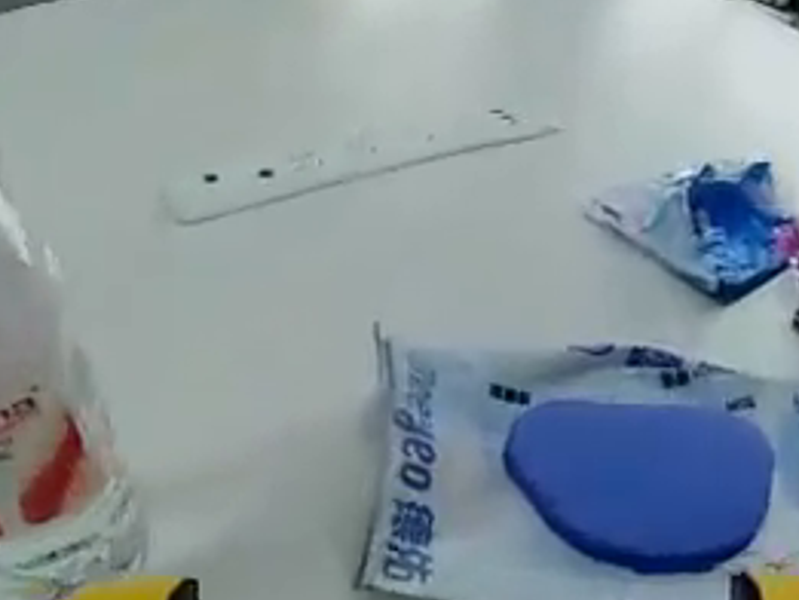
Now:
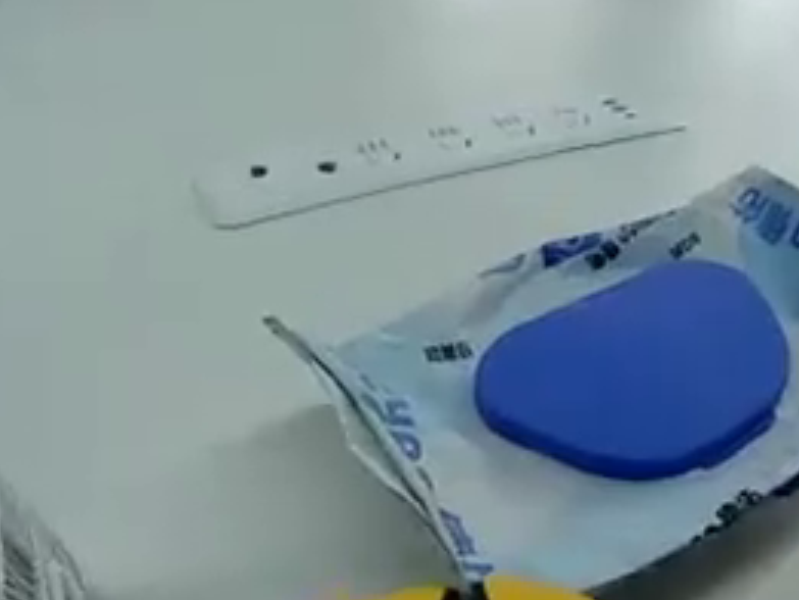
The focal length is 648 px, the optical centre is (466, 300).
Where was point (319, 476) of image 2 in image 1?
[281, 393]
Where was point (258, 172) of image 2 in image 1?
[210, 179]
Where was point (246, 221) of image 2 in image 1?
[201, 218]
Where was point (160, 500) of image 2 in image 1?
[159, 420]
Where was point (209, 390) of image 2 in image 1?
[190, 340]
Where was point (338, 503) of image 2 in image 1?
[296, 411]
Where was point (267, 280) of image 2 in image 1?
[227, 260]
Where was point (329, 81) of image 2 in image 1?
[260, 104]
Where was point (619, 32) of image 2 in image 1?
[511, 50]
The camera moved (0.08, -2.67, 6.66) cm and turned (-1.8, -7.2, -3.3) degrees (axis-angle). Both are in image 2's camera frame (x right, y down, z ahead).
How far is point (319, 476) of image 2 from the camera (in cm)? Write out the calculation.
Match in image 1: (281, 393)
Lens distortion: small
Without the rotation = (281, 393) rotated by (1.8, 7.2, 3.3) degrees = (363, 362)
Shift in y = 362 - 476 = -114 px
Pixels from centre = 362 - 300 = 62 px
Depth = (focal length * move down - pixels from centre * move ahead) / shift = (648 * (-2.67) - 62 * 6.66) / (-114) = (-1730.16 - 412.92) / (-114) = -2143.08 / (-114) = 18.8 cm
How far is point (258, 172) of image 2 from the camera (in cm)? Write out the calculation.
Match in image 1: (210, 179)
Lens distortion: too large to triangulate
Estimated depth ~ 29.2 cm
